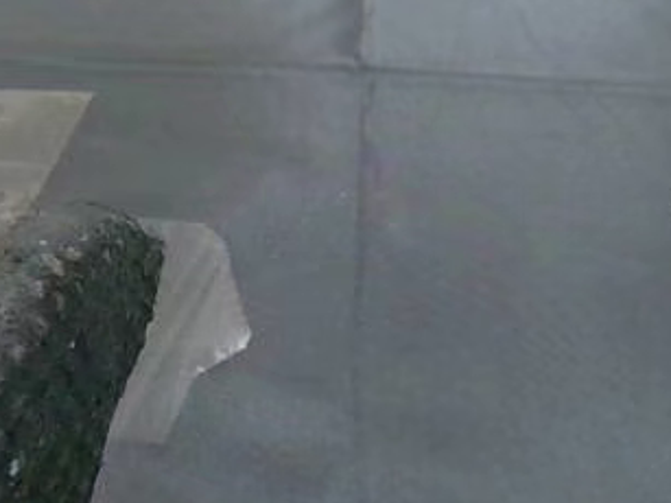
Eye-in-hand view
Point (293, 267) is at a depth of 20.7 centimetres.
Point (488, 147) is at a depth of 24.2 centimetres.
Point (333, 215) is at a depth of 22.1 centimetres.
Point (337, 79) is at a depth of 26.4 centimetres.
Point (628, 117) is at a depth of 25.3 centimetres.
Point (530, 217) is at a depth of 22.2 centimetres.
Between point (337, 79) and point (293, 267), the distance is 8.0 centimetres.
